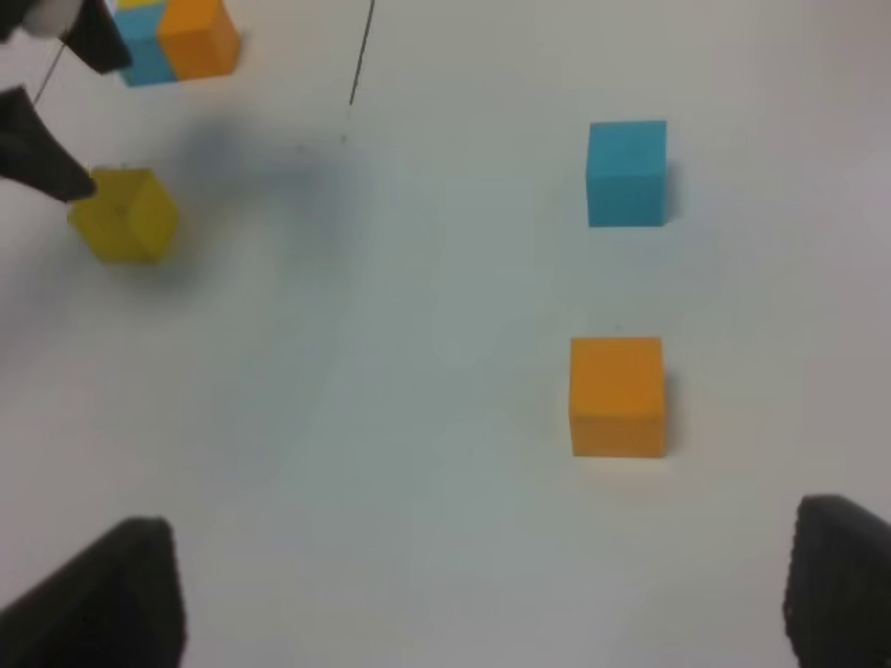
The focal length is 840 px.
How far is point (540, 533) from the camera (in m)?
0.367
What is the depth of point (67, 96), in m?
0.633
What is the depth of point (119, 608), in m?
0.100
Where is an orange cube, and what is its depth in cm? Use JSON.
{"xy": [617, 383], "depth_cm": 36.3}
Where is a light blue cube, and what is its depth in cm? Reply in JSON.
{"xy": [137, 24], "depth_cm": 60.4}
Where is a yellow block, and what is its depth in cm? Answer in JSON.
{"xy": [128, 223], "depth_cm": 48.7}
